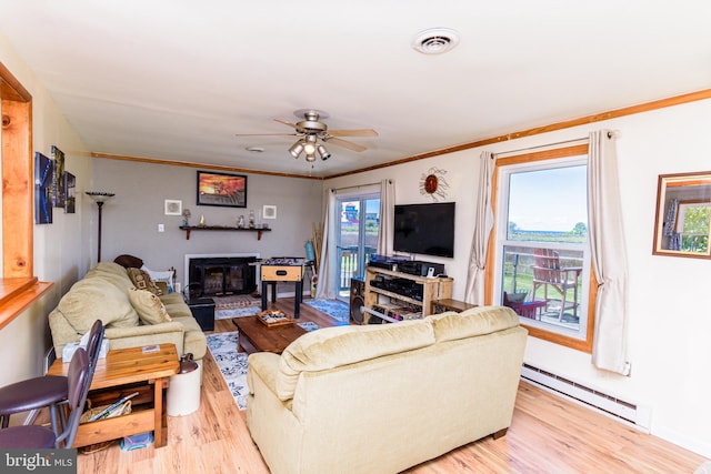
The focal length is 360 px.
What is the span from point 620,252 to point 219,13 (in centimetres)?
310

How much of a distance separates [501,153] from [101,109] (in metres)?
3.81

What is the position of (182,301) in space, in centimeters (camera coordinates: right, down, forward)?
(-206, 77, 432)

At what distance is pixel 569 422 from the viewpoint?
9.04 feet

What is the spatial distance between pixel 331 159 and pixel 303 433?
422 cm

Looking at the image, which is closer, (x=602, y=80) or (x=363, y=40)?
(x=363, y=40)

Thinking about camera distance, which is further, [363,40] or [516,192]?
[516,192]

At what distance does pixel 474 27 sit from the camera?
1.73 metres

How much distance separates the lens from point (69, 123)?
3670mm

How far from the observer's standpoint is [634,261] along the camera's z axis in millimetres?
2754

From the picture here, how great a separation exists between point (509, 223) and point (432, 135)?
1222 millimetres

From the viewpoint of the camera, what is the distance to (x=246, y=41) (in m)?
1.93

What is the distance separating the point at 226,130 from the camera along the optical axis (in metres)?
3.80

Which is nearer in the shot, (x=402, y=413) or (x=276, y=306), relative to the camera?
(x=402, y=413)

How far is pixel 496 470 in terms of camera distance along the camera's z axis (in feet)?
7.14

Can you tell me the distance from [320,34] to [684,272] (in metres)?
2.85

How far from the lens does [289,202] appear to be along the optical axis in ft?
23.1

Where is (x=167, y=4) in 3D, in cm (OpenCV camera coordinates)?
(-84, -103, 161)

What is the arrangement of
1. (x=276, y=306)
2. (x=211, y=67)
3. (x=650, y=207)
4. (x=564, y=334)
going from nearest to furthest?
(x=211, y=67), (x=650, y=207), (x=564, y=334), (x=276, y=306)

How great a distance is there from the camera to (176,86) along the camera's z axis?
259cm

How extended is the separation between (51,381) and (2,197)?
4.11ft

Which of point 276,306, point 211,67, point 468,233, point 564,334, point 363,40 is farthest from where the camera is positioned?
point 276,306

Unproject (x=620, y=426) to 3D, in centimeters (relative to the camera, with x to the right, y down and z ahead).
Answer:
(199, 143, 272)
